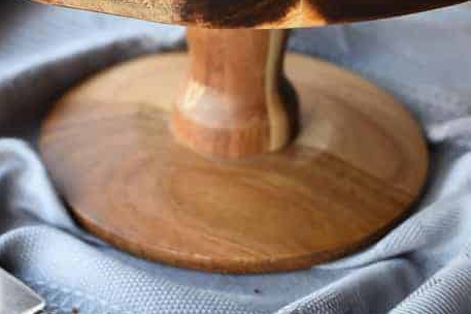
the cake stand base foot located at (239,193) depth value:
0.806 meters
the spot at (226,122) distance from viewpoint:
0.824 meters
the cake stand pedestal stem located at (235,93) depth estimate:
0.823 meters
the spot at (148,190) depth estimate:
0.809 meters
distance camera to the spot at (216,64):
0.821 meters
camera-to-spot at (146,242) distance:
0.778 meters
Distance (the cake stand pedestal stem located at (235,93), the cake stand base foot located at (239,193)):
0.043 meters
